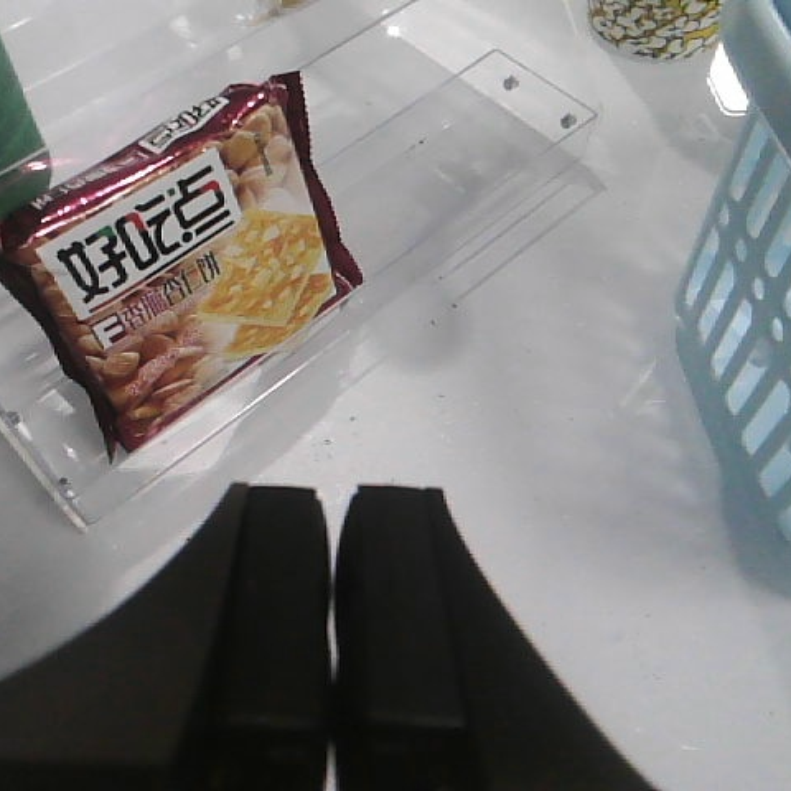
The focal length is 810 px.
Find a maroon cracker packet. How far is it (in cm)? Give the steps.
Position in the image: (173, 264)
Opposite edges: (52, 345), (315, 170)
Span in pixels = sqrt((315 - 52)**2 + (345 - 170)**2) = 316 px
Real span ~ 13.4 cm
Distance from the camera = focal length * real span / span in pixels = 810 * 13.4 / 316 = 34.3 cm
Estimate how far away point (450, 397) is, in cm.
39.7
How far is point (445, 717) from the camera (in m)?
0.07
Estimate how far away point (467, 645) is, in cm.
8.0
